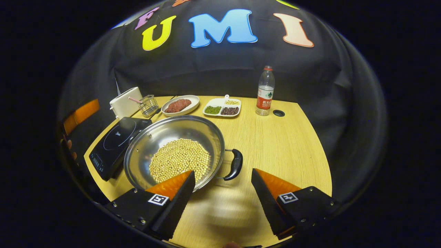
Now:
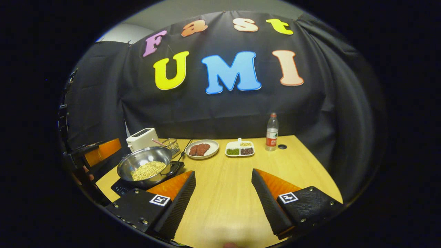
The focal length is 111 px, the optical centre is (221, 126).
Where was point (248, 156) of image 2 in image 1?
[229, 118]
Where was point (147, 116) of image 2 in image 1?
[135, 78]
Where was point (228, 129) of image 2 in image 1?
[215, 85]
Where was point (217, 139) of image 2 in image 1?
[201, 95]
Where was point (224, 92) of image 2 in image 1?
[211, 44]
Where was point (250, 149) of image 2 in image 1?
[236, 109]
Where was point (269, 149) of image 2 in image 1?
[260, 113]
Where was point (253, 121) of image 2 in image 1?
[244, 78]
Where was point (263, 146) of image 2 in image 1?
[253, 108]
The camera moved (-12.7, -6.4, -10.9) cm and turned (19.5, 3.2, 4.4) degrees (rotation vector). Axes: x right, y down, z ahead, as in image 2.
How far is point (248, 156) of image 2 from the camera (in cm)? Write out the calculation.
Same point in image 1: (229, 118)
Lens distortion: too large to triangulate
Depth by eye ≈ 53.8 cm
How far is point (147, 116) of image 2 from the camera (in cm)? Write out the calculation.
Same point in image 1: (135, 78)
Lens distortion: too large to triangulate
Depth by eye ≈ 77.7 cm
